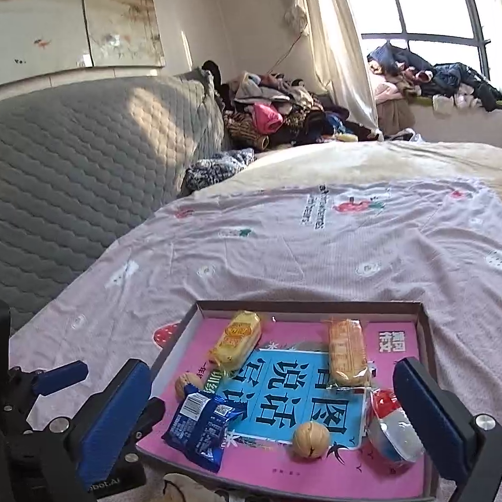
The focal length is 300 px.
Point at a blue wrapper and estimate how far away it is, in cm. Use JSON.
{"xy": [199, 430], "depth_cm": 24.4}
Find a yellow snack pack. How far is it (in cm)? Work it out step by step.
Position in the image: (235, 339)
Opposite edges: (222, 333), (251, 352)
Apparent span = sqrt((251 - 222)**2 + (352 - 333)**2) = 35 px
Physical span ~ 4.2 cm
Distance from the camera = focal length * physical span / apparent span = 300 * 4.2 / 35 = 36.0 cm
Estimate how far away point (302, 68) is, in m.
1.991
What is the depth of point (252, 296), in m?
0.430
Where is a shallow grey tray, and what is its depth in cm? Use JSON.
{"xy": [429, 353], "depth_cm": 26.8}
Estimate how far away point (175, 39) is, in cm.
140.3
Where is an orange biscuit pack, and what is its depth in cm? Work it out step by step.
Position in the image: (346, 351)
Opposite edges: (329, 354), (366, 352)
Apparent span = sqrt((366 - 329)**2 + (354 - 352)**2) = 37 px
Physical span ~ 3.8 cm
Distance from the camera = focal length * physical span / apparent span = 300 * 3.8 / 37 = 30.8 cm
